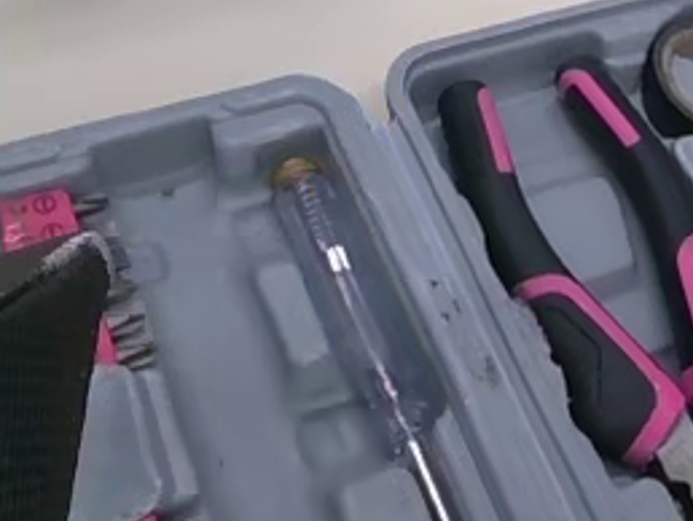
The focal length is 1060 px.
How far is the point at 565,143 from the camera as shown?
0.257 m

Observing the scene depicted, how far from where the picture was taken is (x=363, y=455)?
0.217 metres

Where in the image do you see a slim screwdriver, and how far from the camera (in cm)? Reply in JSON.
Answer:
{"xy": [385, 350], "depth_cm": 22.4}

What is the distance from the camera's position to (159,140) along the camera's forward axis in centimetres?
24.5

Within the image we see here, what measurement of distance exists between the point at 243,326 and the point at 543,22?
109 mm

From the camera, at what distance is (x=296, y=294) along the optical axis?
0.233m

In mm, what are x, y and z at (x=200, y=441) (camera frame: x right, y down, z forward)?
(-30, 37, 218)

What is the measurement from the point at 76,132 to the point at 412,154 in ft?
0.254

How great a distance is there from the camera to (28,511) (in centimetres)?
8.2

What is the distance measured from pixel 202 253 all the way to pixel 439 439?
2.72 inches

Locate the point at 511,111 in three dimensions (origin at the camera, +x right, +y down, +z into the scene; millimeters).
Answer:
(42, -38, 262)

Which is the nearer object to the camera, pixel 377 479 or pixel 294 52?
pixel 377 479

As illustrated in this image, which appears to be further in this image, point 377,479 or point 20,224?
point 20,224

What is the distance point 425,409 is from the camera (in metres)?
0.216

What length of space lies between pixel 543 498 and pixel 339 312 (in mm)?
58

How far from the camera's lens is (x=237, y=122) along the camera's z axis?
24.6 centimetres

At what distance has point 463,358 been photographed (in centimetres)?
21.6
